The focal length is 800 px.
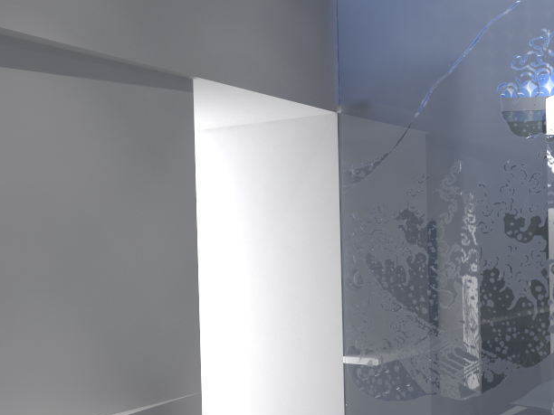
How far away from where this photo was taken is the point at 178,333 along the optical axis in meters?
2.73

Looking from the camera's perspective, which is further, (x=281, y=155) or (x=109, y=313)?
(x=281, y=155)

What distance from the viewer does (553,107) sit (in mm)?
3040

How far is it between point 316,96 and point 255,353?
4.20ft

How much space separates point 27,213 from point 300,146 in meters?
1.71

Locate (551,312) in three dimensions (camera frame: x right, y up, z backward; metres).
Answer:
(1.06, -0.40, -3.02)

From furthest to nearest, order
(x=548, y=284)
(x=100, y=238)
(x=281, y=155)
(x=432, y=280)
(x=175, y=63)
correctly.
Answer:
(x=281, y=155), (x=432, y=280), (x=548, y=284), (x=175, y=63), (x=100, y=238)

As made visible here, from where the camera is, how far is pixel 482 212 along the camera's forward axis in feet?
10.5

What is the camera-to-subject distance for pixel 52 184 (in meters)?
2.34

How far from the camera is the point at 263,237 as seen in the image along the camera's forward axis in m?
3.86

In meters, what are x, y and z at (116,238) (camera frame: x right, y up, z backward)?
(-0.50, -0.10, -2.53)

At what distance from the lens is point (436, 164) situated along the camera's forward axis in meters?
3.32

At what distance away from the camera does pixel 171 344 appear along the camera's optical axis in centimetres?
270

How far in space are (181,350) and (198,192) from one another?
4.88 ft

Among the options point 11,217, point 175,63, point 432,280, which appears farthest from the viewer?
point 432,280

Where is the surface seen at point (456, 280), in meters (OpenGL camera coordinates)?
(0.74, -0.30, -3.25)

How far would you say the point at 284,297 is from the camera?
12.4ft

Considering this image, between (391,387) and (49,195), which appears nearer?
(49,195)

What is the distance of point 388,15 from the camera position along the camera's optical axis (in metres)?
3.47

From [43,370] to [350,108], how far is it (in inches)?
73.0

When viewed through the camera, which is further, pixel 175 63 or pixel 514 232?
pixel 514 232

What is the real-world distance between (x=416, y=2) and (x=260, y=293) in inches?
59.6

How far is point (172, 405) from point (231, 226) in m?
1.44
